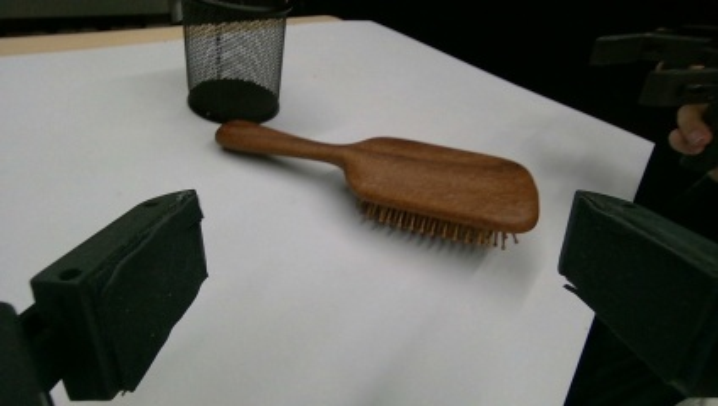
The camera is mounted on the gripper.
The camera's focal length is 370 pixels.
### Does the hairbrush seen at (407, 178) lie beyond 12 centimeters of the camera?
Yes.

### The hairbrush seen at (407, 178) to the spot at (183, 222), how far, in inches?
7.2 inches.

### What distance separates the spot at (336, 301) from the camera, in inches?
8.2 inches.

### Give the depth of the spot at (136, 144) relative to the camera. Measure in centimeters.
27.5 centimeters.

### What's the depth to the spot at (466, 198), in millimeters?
238 millimeters.

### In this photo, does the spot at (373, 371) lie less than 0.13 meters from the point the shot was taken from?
No.

